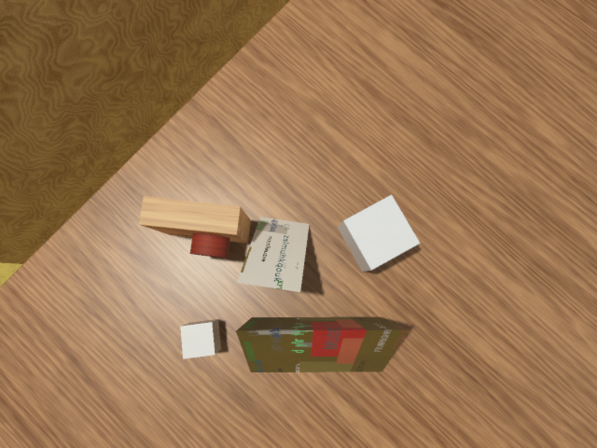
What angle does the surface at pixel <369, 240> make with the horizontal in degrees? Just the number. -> 0
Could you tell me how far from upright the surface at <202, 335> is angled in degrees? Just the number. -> 90
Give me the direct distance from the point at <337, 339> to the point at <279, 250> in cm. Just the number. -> 9.3
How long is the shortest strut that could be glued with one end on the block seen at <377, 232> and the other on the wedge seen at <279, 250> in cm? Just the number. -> 2.9
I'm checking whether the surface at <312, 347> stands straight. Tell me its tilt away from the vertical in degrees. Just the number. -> 28
